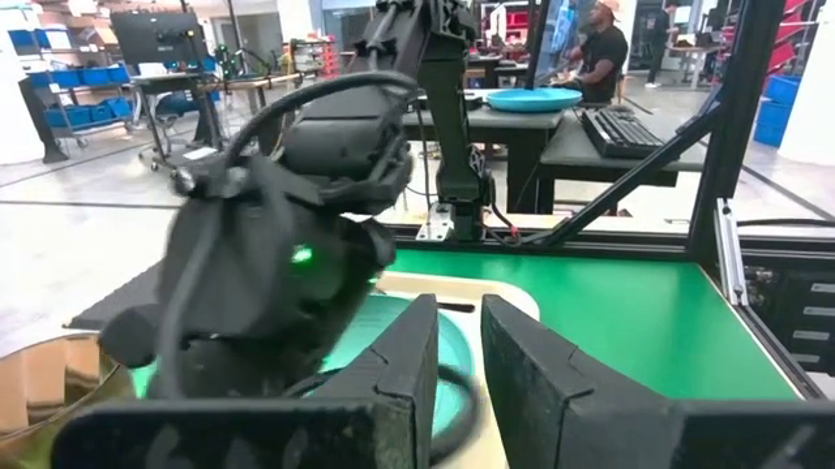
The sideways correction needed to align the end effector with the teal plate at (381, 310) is 2.4 in to the left.
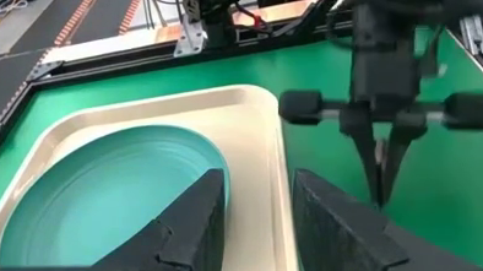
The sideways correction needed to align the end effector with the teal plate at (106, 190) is 6.2 in to the left.
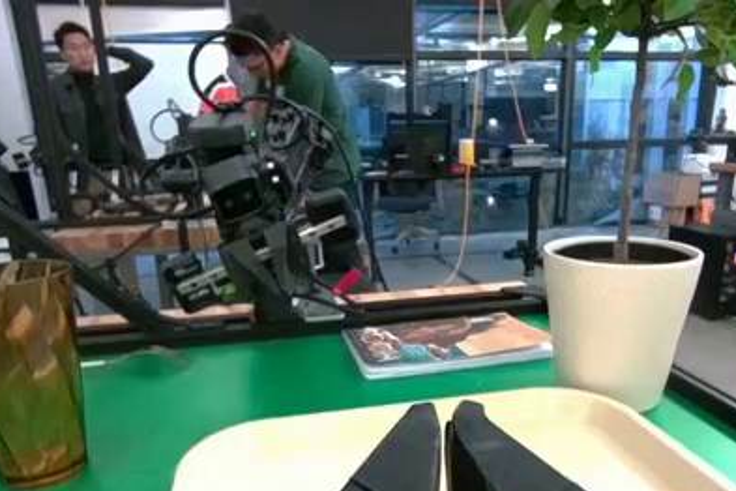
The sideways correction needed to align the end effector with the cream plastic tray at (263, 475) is 4.2 in to the left.
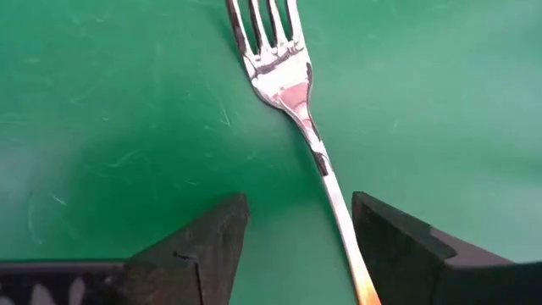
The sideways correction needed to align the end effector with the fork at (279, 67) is 0.3 in to the left.
